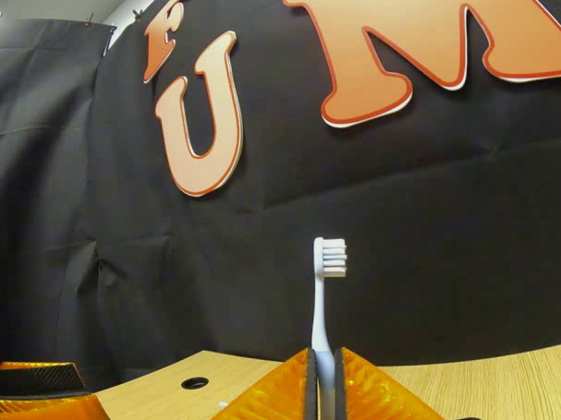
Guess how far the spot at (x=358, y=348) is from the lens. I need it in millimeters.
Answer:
383 mm
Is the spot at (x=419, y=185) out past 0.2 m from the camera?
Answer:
yes
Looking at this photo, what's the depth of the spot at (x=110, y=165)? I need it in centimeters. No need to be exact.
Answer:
73 cm
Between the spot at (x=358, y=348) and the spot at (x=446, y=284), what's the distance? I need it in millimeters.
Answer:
180 mm
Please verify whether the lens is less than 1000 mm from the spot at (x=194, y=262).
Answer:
yes
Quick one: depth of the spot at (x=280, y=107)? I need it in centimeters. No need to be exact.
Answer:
40 cm
